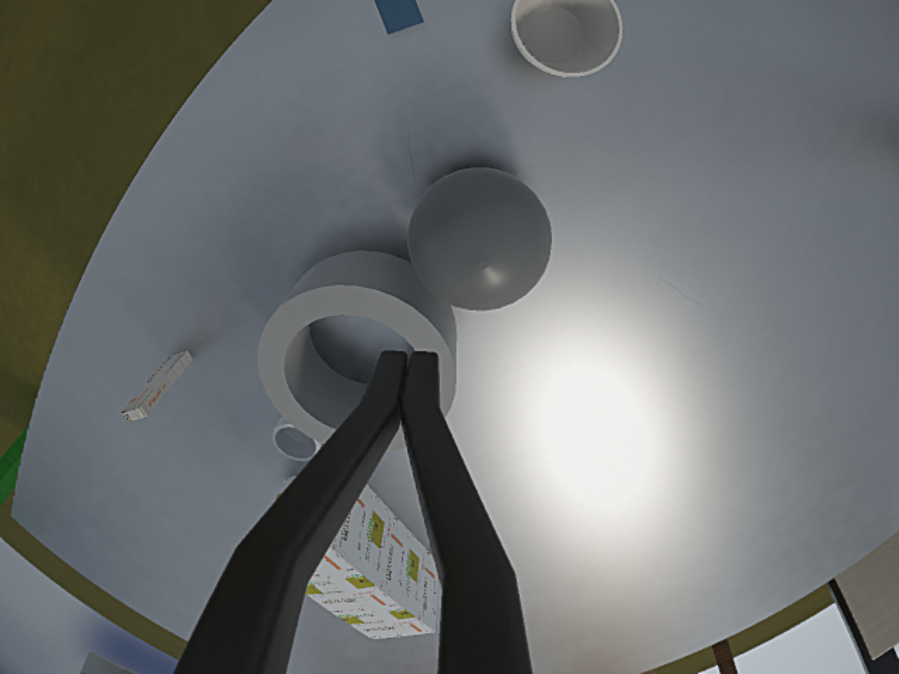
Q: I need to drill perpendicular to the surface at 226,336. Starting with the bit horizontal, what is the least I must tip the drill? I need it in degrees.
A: About 90 degrees.
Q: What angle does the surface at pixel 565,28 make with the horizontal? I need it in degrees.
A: About 0 degrees.
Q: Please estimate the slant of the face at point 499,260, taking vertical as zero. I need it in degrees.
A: About 80 degrees.
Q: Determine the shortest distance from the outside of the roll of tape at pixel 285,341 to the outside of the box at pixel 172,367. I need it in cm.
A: About 8.1cm.
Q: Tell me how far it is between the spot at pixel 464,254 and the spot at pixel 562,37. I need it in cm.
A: About 12.3cm.
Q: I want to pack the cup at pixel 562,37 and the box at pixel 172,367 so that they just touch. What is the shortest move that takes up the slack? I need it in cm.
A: About 27.4cm.
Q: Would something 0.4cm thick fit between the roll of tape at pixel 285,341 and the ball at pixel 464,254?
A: Yes.
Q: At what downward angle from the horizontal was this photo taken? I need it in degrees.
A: About 60 degrees.
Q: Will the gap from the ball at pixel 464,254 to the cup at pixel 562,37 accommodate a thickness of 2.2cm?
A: Yes.
